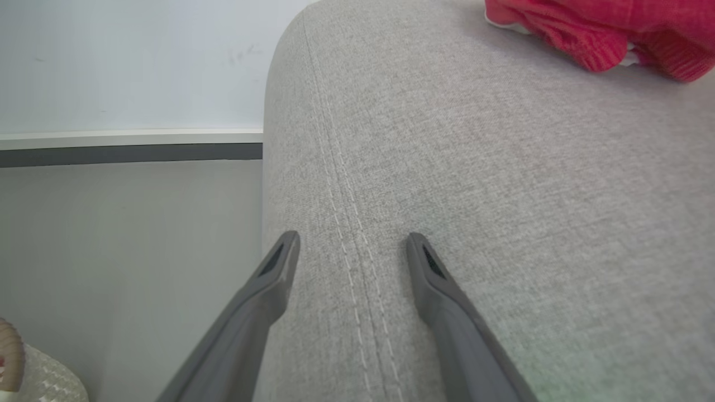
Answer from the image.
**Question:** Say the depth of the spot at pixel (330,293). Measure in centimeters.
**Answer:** 10

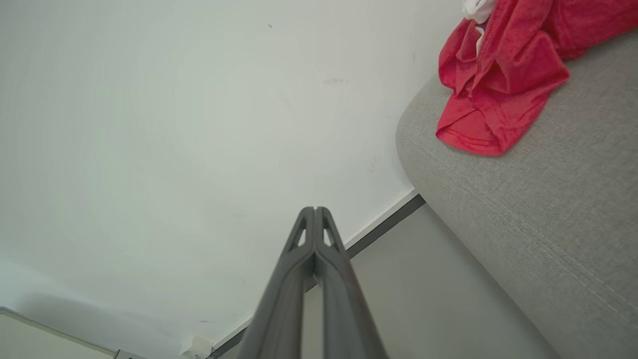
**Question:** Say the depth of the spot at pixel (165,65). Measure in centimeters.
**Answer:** 50

